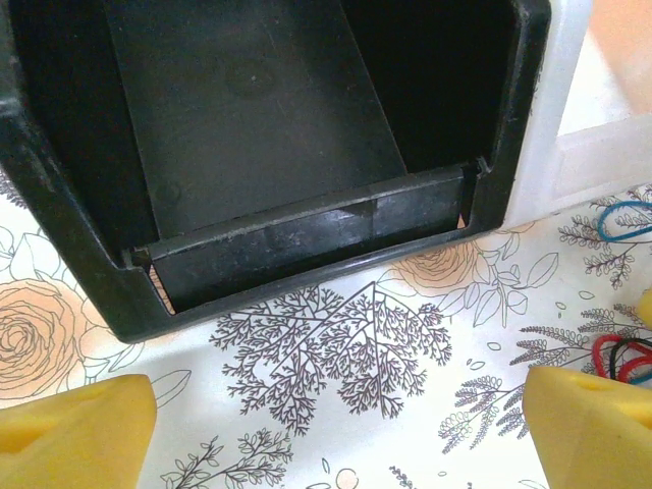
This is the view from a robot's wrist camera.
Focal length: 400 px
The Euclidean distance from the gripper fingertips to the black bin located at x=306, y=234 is 4.1 cm.
